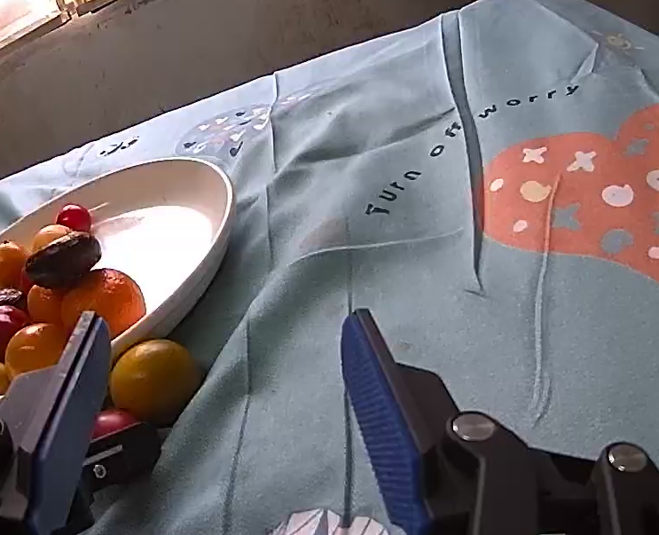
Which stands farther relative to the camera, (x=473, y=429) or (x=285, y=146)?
(x=285, y=146)

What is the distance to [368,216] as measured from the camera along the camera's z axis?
28.3 centimetres

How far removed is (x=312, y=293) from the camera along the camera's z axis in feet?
0.839

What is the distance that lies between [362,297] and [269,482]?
0.095 metres

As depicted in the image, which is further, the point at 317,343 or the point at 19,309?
the point at 19,309

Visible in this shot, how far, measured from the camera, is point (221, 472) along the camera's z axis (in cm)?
19.9

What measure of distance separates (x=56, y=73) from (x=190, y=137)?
72.1cm

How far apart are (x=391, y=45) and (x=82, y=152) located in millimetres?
392

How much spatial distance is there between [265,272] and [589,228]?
0.165 meters

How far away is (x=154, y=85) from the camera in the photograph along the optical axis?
1037 millimetres

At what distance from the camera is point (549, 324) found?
0.630 ft

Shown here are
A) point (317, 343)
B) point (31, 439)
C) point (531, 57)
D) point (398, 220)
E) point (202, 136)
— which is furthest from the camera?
point (202, 136)

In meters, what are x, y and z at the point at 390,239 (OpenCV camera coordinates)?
(0.031, -0.013, 0.273)

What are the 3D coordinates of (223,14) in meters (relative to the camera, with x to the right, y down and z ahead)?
(-0.197, -0.488, 0.959)

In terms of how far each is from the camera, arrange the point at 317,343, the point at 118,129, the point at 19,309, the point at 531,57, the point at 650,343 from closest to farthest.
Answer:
the point at 650,343 < the point at 317,343 < the point at 19,309 < the point at 531,57 < the point at 118,129

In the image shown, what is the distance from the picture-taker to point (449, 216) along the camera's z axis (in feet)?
0.910

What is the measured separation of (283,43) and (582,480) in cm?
104.3

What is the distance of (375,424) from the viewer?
0.333ft

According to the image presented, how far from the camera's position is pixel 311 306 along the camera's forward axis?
25.2 cm

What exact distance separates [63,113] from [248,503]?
3.663 ft

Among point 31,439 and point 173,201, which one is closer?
point 31,439

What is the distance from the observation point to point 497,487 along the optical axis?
0.073 metres

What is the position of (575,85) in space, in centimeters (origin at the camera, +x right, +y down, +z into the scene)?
(17.0, -11.4, 32.7)
